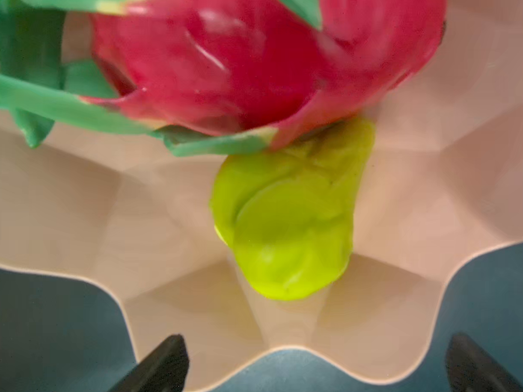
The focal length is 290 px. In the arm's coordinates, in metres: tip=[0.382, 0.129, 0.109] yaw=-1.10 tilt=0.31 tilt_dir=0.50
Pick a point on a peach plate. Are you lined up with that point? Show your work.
Peach plate: at (90, 209)
Where the gripper would land: (314, 253)
Error right in the image ≈ -0.114 m
Error up in the image ≈ 0.034 m
Image right, in the arm's axes = (cos(yaw), sin(yaw)) = (cos(-1.10), sin(-1.10)) = (0.454, -0.891)
Image up, in the arm's axes = (-sin(yaw), cos(yaw)) = (0.891, 0.454)
Move = error right * image right + error up * image up = -0.114 * (0.454, -0.891) + 0.034 * (0.891, 0.454) = (-0.021, 0.117) m
Goal = tip + move = (0.382, 0.129) + (-0.021, 0.117) = (0.361, 0.246) m
Length of the move = sqrt((-0.021)^2 + 0.117^2) = 0.119 m
Lined up (within 0.02 m)? 0.119 >= 0.02, so no
